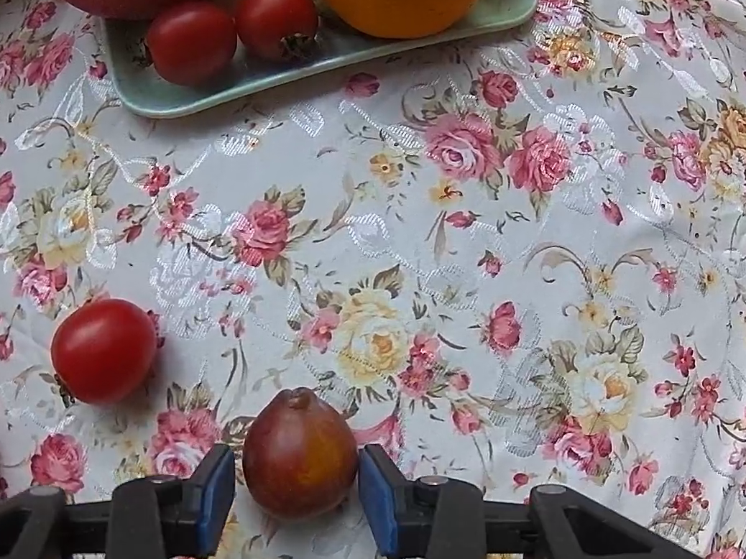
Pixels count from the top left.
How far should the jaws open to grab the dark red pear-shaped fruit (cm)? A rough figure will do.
~4 cm
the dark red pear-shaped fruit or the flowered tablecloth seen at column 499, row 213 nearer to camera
the dark red pear-shaped fruit
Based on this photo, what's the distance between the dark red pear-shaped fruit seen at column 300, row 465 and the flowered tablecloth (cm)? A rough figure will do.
~11 cm
